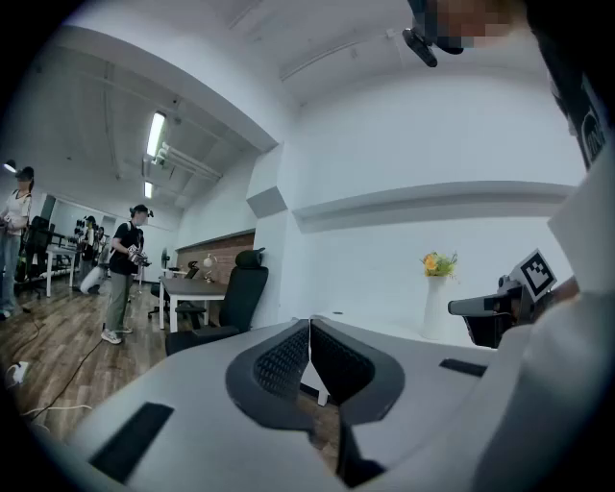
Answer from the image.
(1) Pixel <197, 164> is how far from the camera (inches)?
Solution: 87.6
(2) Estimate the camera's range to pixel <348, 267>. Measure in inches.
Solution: 37.6
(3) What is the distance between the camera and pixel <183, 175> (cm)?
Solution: 280.2
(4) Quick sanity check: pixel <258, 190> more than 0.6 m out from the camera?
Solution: Yep.
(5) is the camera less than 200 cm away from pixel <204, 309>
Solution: Yep.
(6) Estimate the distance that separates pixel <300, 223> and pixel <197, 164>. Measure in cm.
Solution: 271.2
